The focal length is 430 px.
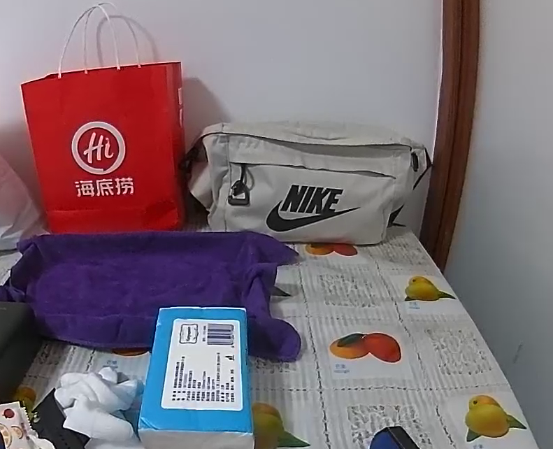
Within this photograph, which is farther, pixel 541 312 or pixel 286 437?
pixel 541 312

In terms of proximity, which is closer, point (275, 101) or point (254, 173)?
point (254, 173)

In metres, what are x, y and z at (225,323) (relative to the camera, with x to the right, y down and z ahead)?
(-0.048, 0.094, 0.401)

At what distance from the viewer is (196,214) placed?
0.756 metres

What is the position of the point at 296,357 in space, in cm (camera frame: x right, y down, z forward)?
(2.4, 14.2, 45.0)

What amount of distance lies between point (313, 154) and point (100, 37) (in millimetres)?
409

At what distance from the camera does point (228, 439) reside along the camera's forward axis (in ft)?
0.966

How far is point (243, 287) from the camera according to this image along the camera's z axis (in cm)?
52.9

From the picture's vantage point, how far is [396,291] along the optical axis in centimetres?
58.8

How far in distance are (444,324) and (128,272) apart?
0.435 m

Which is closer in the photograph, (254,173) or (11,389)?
(11,389)

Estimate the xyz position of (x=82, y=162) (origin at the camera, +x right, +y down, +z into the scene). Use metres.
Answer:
(-0.293, -0.104, 0.614)

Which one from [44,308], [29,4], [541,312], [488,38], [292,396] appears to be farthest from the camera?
[488,38]

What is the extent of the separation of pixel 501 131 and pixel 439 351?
1.334 feet

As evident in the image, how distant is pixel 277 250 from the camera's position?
61.1 centimetres

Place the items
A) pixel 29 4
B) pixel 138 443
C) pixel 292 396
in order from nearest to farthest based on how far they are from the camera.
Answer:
pixel 138 443
pixel 292 396
pixel 29 4

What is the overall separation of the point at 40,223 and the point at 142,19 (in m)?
0.395

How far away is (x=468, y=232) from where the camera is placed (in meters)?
0.775

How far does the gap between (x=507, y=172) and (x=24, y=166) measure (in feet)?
2.812

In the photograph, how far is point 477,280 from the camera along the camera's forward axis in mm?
739

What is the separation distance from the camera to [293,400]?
1.292ft

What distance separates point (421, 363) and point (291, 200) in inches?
12.14

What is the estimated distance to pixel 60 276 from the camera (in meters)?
0.552
